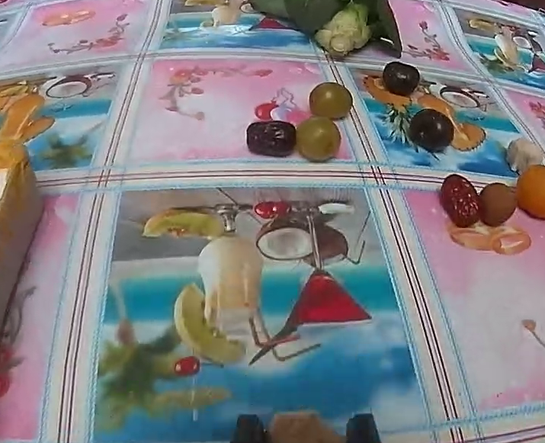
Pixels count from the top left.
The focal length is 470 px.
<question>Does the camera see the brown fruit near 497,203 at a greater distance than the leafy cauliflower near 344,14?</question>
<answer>Nope.</answer>
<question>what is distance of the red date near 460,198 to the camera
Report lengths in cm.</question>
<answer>Looks like 22.5 cm.</answer>
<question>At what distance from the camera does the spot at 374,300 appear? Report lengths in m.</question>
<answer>Approximately 0.193 m.</answer>
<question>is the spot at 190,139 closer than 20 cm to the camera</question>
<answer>Nope.</answer>
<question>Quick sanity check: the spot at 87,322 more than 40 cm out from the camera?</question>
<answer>Nope.</answer>
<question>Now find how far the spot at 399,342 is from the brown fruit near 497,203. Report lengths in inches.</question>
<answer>It's about 3.9 in.</answer>
